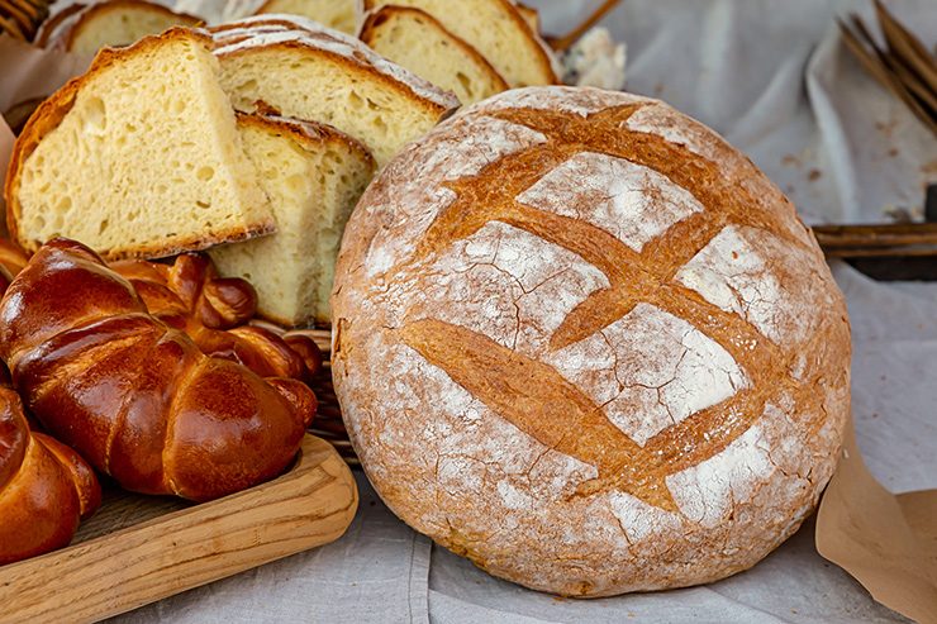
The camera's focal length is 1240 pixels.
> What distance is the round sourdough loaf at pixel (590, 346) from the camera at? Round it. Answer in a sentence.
The z-distance from the camera to the round sourdough loaf at pixel (590, 346) is 58 centimeters.
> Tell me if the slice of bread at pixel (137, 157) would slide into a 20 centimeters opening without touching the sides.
Yep
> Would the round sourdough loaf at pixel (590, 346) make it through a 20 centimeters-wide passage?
Nope
